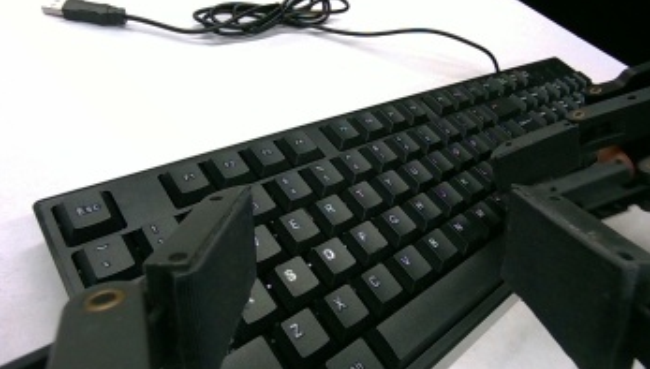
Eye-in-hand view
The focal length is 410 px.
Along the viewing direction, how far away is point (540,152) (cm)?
18.5 centimeters
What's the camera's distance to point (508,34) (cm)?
44.4 centimeters
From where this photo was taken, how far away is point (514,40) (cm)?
43.6 centimeters
